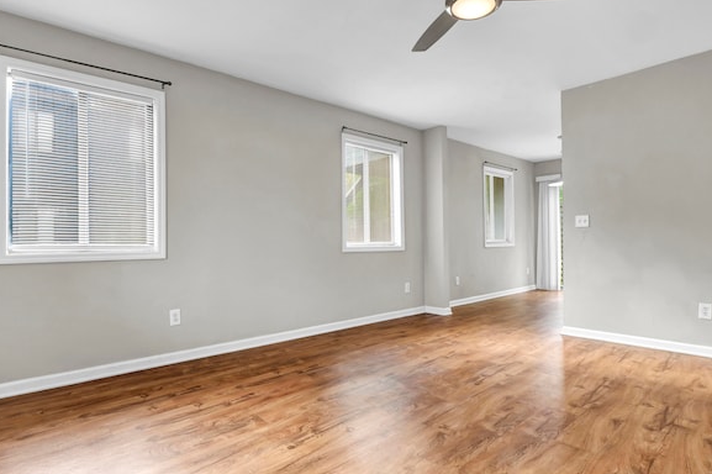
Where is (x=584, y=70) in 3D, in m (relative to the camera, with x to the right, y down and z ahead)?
(2.08, -1.52, 3.70)

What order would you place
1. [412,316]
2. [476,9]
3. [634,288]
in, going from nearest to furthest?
[476,9] < [634,288] < [412,316]

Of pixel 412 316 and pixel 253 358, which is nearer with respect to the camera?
pixel 253 358

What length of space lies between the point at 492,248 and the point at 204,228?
5055mm

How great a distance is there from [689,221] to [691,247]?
0.22m

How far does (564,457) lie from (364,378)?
1374 mm

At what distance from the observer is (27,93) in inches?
105

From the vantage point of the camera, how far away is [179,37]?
2962 millimetres

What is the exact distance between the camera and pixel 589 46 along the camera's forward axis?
3.20 meters

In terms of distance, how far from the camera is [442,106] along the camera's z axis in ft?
15.1

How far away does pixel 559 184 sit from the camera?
7.66 m

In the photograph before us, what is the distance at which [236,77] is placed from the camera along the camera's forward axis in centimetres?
367

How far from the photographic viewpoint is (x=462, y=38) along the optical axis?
3.03 m

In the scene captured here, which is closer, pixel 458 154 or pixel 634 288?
pixel 634 288

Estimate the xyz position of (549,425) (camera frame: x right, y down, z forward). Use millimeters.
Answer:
(1014, 987, 2088)

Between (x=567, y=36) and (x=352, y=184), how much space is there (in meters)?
2.55

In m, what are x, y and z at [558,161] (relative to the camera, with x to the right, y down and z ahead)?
(3.78, -1.42, 7.53)

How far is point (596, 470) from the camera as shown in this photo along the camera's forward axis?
1.68m

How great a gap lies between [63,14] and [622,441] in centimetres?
412

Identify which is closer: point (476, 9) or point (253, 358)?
point (476, 9)

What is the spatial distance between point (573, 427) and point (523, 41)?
2.69m

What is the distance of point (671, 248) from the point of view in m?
3.51

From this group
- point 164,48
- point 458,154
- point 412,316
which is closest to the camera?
point 164,48
